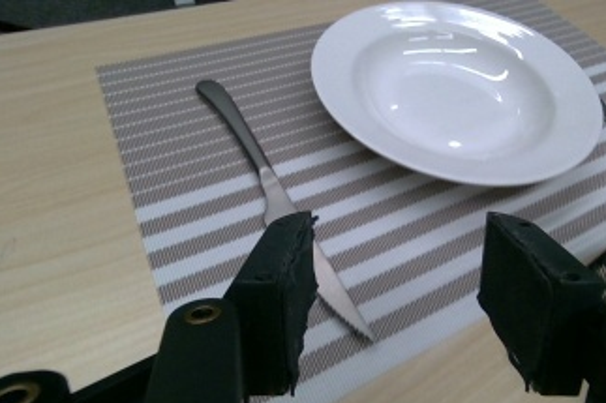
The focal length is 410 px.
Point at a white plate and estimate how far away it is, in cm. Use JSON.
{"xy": [449, 89], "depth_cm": 32.9}
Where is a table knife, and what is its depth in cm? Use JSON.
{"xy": [212, 92], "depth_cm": 29.7}
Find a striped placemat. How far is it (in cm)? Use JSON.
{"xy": [400, 225], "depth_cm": 25.5}
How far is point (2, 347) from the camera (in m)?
0.190
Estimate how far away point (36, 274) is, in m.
0.212
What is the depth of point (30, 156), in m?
0.255
